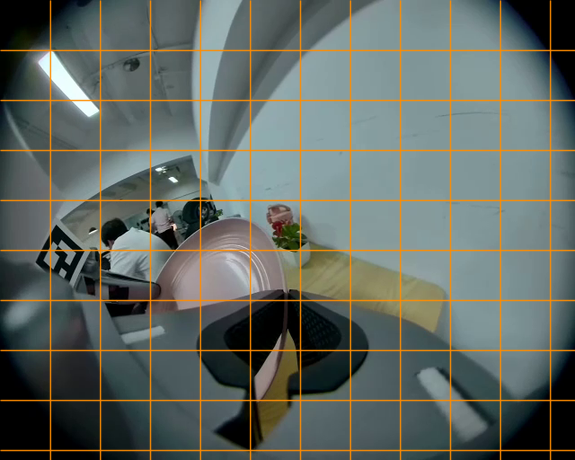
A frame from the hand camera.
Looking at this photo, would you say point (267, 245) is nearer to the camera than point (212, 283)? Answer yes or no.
Yes.
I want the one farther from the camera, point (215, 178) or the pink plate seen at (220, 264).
Point (215, 178).
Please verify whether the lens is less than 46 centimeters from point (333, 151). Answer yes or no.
Yes.
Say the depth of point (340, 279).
31.1 centimeters.
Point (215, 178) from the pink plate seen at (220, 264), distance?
256.8 centimeters.
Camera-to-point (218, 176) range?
202.1 centimeters.
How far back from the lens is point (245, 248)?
15.9 centimeters.
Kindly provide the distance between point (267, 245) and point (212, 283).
10.6 centimeters.
